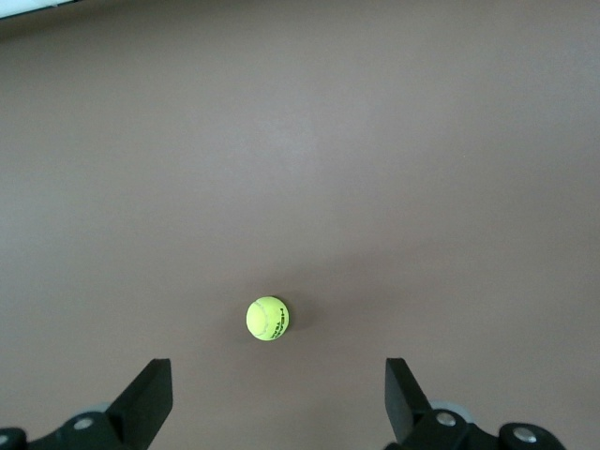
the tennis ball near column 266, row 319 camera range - 54.4 centimetres
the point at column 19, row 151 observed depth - 56.3 centimetres
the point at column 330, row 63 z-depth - 54.1 centimetres
